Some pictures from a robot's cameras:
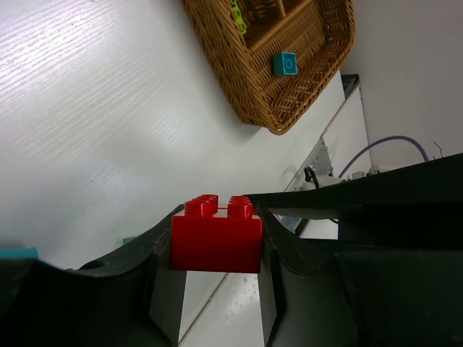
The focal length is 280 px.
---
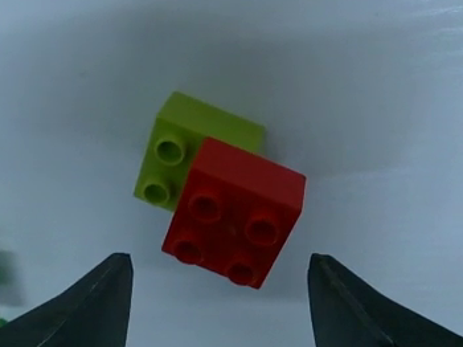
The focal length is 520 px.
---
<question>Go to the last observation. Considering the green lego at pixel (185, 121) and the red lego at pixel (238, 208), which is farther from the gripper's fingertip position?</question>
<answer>green lego</answer>
